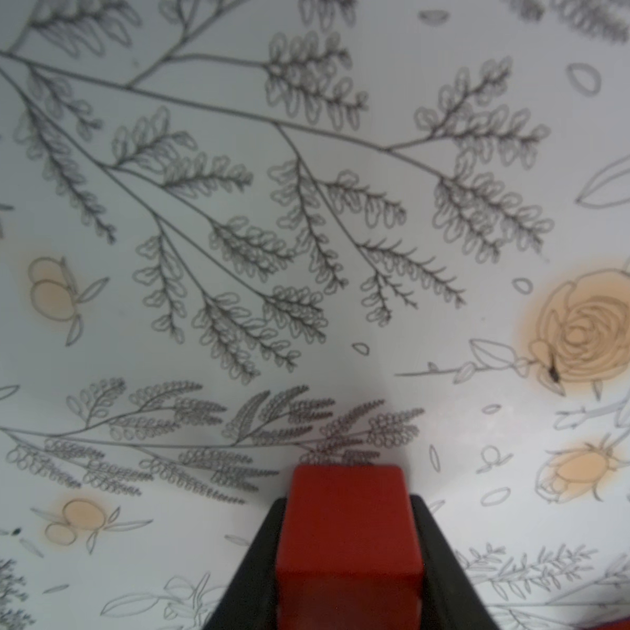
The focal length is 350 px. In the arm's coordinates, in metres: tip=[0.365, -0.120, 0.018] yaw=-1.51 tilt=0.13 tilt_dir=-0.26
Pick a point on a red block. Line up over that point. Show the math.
Red block: at (349, 569)
Going straight down, the gripper lands at: (342, 513)
Offset right in the image ≈ 0.000 m
Offset up in the image ≈ 0.011 m (measured in the arm's xy plane; from this camera angle, the point appears below the landing spot)
Image right, in the arm's axes = (cos(yaw), sin(yaw)) = (cos(-1.51), sin(-1.51)) = (0.061, -0.998)
Image up, in the arm's axes = (-sin(yaw), cos(yaw)) = (0.998, 0.061)
Move = offset right × image right + offset up × image up = 0.000 × (0.061, -0.998) + 0.011 × (0.998, 0.061) = (0.011, 0.001) m
Target = tip + move = (0.365, -0.120) + (0.011, 0.001) = (0.376, -0.119) m
Length of the move = √(0.011² + 0.001²) = 0.011 m
Lined up to begin with (within 0.02 m)? 0.011 < 0.02, so yes
